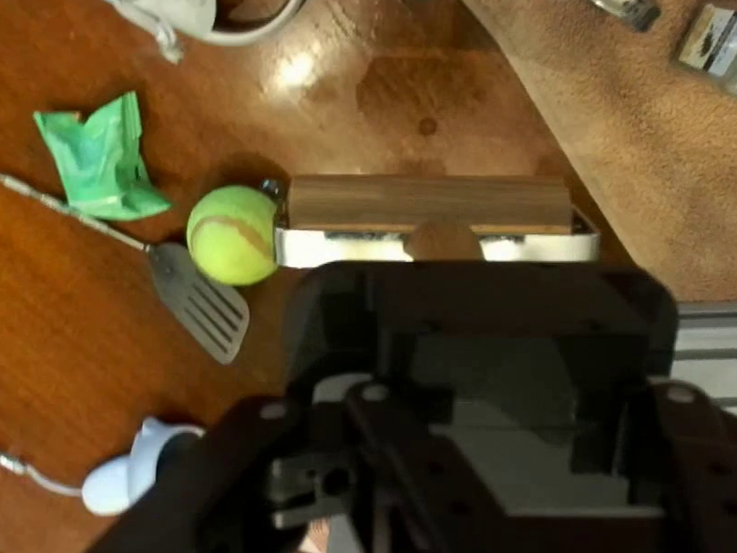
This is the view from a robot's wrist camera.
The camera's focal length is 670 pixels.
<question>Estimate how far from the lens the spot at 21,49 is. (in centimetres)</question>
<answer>about 41.3 cm</answer>
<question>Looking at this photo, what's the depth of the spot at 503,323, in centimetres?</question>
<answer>about 13.5 cm</answer>
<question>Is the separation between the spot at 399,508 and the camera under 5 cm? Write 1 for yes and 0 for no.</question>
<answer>0</answer>
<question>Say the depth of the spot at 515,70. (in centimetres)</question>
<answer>about 40.7 cm</answer>
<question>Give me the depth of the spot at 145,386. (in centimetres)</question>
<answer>about 52.6 cm</answer>
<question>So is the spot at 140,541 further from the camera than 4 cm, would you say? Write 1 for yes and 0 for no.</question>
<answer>1</answer>
